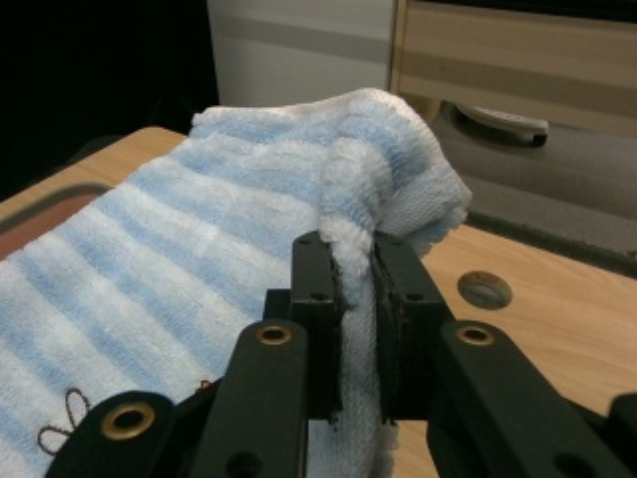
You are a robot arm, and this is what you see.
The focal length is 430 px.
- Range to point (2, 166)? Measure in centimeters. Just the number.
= 136.0
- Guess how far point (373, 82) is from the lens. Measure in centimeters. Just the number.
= 142.8
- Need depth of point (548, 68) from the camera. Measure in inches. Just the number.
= 46.7
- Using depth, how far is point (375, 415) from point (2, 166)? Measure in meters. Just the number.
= 1.661
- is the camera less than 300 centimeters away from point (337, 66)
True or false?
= True.
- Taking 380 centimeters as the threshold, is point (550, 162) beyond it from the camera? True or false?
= False.
